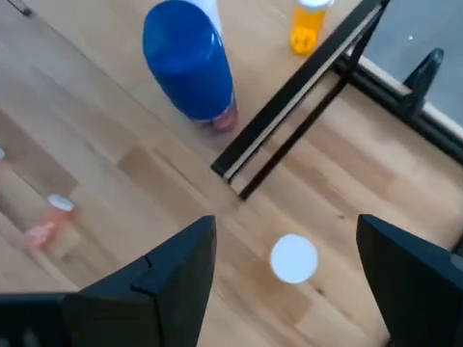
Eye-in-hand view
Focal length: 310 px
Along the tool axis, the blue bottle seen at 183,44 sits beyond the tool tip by 0.075 m.
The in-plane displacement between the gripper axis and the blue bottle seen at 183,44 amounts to 0.051 m left and 0.062 m up.
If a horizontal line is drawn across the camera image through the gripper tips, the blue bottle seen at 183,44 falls above it.
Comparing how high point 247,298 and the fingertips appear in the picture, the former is lower.
